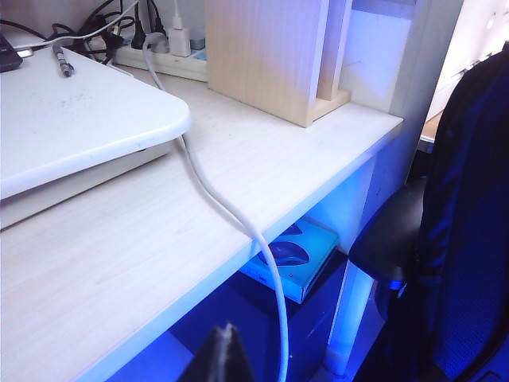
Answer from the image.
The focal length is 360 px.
Where in the image can you see the armrest?
[390, 239]
